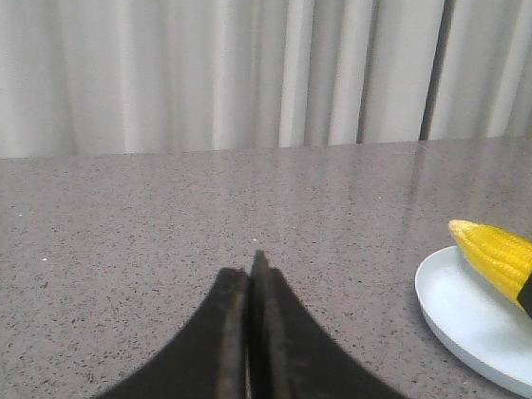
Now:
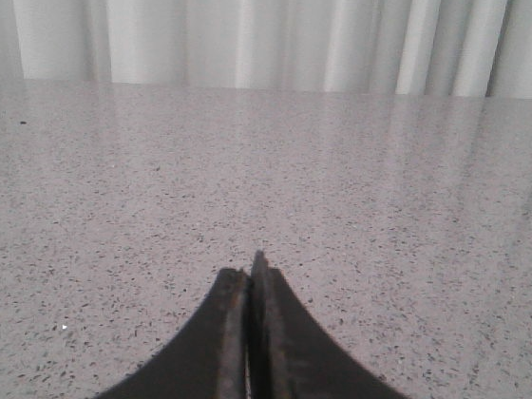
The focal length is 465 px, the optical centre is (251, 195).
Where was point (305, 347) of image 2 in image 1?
on the gripper
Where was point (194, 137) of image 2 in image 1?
[83, 231]
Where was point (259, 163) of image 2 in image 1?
[150, 261]
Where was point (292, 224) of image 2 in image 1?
hidden
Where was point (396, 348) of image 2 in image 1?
out of view
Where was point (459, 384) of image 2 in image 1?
out of view
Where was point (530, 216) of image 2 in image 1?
[385, 295]
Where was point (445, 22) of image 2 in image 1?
[315, 81]
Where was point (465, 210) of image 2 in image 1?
[332, 297]
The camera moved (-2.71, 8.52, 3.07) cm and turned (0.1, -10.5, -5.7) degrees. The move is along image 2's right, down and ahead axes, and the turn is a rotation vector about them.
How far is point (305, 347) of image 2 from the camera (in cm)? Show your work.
Match in image 1: it moves with the camera, so can't triangulate
Estimated depth ≈ 7.8 cm
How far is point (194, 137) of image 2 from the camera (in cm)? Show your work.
Match in image 1: (83, 231)
Lens distortion: small
With the camera's turn undone = (83, 231) rotated by (-0.1, 10.5, 5.7) degrees = (172, 218)
Shift in y = 218 - 137 = 81 px
Pixels from centre = 218 - 195 = 23 px
Depth = (focal length · move down - pixels from centre · move ahead) / shift = (465 · 8.52 - 23 · 3.07) / 81 = (3961.8 - 70.61) / 81 = 3891.19 / 81 = 48.0 cm
